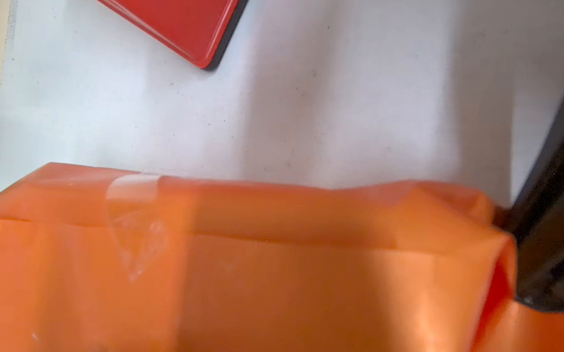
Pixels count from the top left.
Input: Give me the depth of the spot at pixel 294,17. (in mm) Return JSON.
Output: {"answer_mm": 168}
Input: Report the depth value at the spot at pixel 157,83. (in mm) Return JSON.
Output: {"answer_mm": 221}
Input: Compute the norm of the vector from the spot at pixel 464,78 to the spot at pixel 414,62. (in mm) Return JSON.
Output: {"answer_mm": 19}
Input: Is the spot at pixel 414,62 nearer than 90 millimeters to the camera or not? Return JSON.
Output: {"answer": false}
Input: Which of the spot at pixel 235,51 and the spot at pixel 464,78 is the camera farther from? Return JSON.
Output: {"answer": "spot at pixel 235,51"}
Input: camera to the spot at pixel 257,61 distance pls
(in mm) Return JSON.
Output: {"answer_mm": 178}
